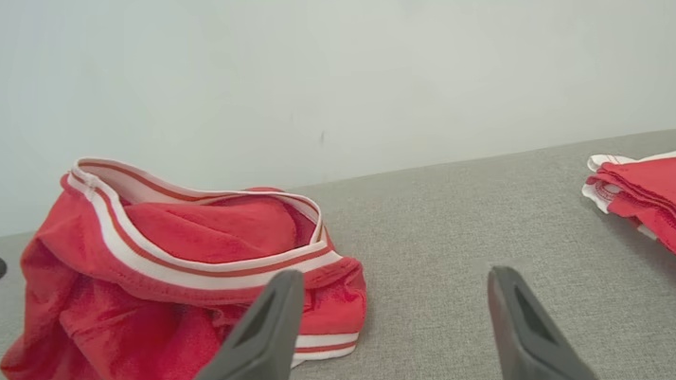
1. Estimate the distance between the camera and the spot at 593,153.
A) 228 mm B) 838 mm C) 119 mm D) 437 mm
D
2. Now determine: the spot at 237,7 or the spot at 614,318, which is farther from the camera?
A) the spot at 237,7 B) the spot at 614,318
A
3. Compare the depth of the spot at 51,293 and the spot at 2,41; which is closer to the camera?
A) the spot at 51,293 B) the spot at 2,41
A
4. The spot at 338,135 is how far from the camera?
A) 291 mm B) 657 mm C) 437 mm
B
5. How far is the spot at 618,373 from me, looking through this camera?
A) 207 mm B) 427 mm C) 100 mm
A
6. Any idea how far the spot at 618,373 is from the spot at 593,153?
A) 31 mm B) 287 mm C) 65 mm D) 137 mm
B
